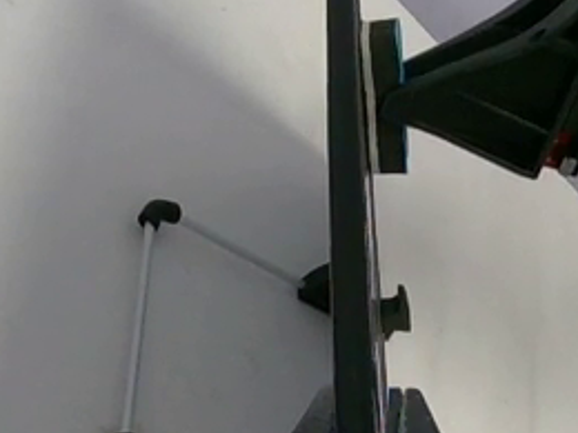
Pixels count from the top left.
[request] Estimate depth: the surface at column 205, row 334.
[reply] 43.2 centimetres
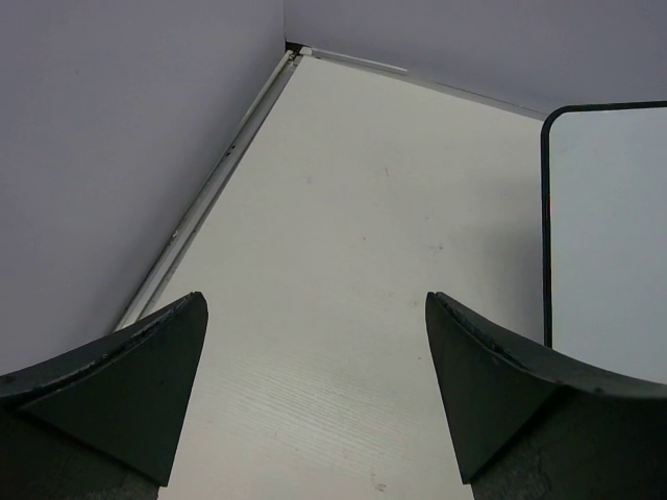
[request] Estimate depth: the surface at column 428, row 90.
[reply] 65.1 centimetres
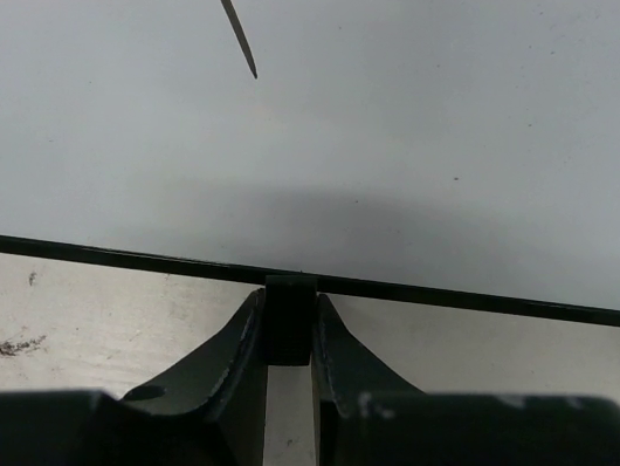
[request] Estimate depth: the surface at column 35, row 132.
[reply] 15.1 centimetres
